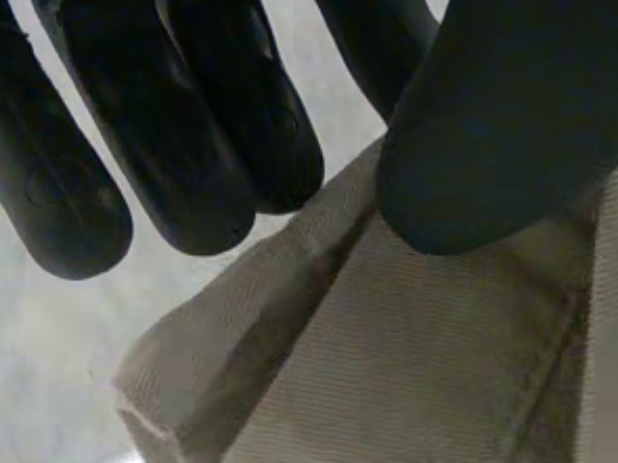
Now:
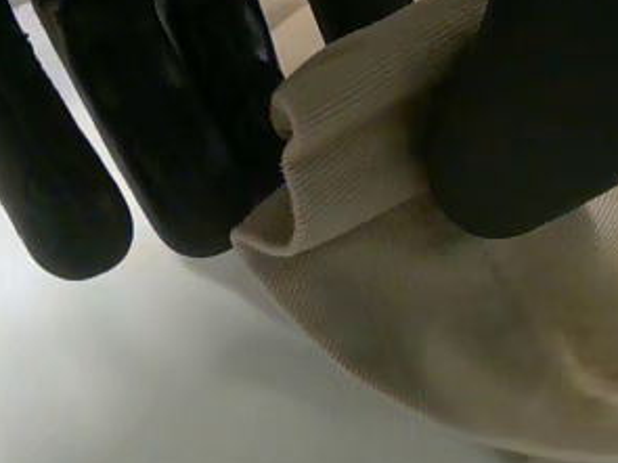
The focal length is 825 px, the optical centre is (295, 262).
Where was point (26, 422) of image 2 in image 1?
out of view
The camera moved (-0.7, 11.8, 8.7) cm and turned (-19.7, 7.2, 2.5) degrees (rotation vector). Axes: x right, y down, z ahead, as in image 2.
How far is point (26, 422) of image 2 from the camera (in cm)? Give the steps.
Same point in image 1: out of view, so can't triangulate
Estimated depth ~ 19.6 cm
